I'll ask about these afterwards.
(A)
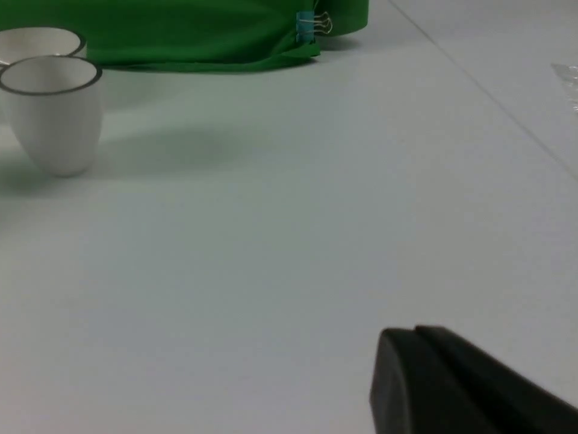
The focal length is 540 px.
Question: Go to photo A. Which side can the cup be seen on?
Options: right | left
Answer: left

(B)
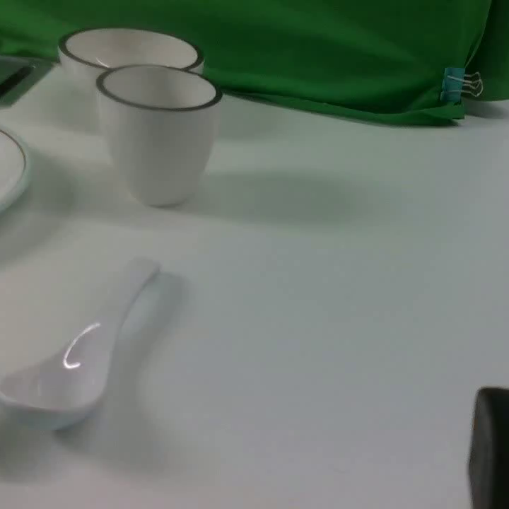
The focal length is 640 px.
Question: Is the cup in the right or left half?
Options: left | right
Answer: left

